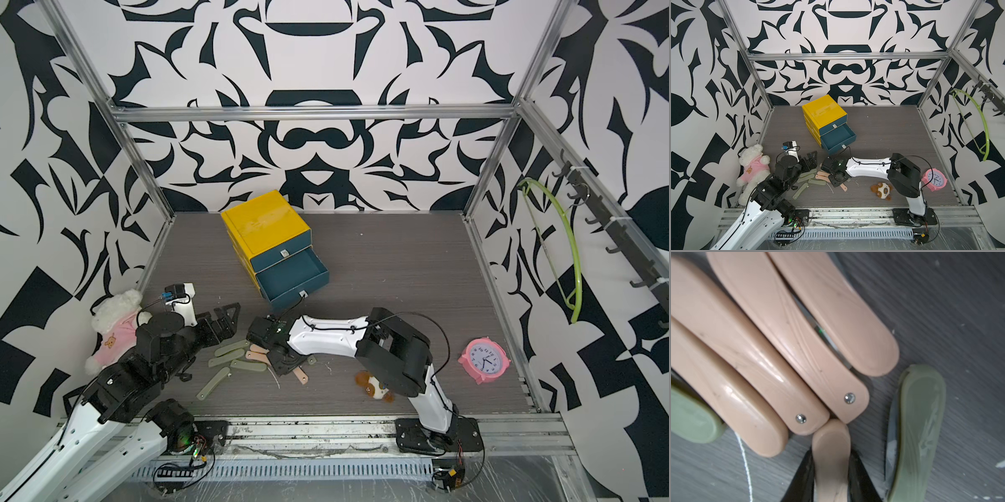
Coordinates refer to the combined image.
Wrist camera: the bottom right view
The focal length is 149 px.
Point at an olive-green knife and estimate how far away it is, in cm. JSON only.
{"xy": [917, 433], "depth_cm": 8.2}
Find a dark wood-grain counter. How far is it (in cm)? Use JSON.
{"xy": [987, 330], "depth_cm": 7.6}
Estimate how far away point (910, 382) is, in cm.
7.6
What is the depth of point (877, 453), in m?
0.093
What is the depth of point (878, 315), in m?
0.073
